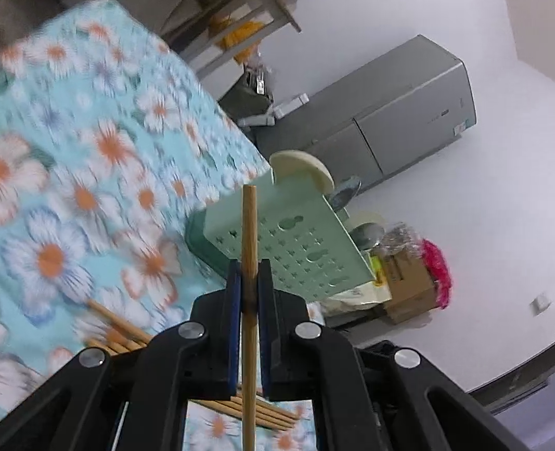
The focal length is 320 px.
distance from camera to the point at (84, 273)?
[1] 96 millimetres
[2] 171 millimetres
2
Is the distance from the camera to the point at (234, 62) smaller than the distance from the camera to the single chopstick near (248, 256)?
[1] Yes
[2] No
2
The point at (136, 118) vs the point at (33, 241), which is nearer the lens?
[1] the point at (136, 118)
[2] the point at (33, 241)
2
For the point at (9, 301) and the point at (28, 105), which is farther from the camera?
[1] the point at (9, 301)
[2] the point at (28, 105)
2
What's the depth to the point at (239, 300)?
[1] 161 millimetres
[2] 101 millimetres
2
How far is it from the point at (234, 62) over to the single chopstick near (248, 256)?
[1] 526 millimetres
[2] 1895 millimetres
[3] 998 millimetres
2
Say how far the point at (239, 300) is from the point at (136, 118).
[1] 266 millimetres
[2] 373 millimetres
1
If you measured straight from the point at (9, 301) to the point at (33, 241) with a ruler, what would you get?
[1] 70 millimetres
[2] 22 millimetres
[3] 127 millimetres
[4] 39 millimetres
4
